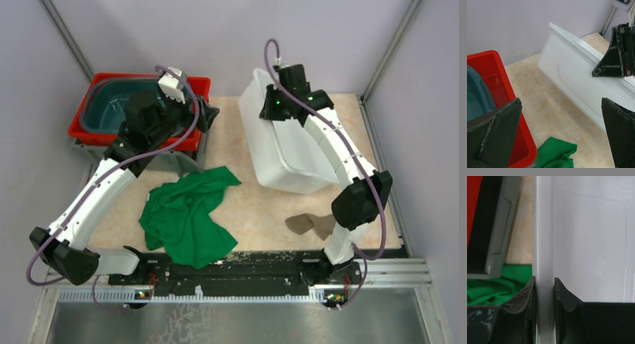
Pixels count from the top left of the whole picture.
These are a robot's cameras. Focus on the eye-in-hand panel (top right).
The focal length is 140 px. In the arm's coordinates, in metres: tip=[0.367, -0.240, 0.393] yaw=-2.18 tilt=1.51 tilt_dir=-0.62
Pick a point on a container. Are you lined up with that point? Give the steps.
Container: at (580, 80)
Going straight down, the gripper lands at: (549, 156)
Error right in the picture ≈ 0.064 m
Error up in the picture ≈ 0.147 m
Picture right, in the arm's axes = (cos(yaw), sin(yaw)) = (cos(-2.18), sin(-2.18)) = (-0.572, -0.820)
Picture up, in the arm's axes = (-sin(yaw), cos(yaw)) = (0.820, -0.572)
Move = error right × picture right + error up × picture up = 0.064 × (-0.572, -0.820) + 0.147 × (0.820, -0.572) = (0.084, -0.137) m
Goal = tip + move = (0.367, -0.240) + (0.084, -0.137) = (0.451, -0.377) m
Length of the move = √(0.084² + (-0.137)²) = 0.161 m
Lined up (within 0.02 m)? 0.161 ≥ 0.02, so no
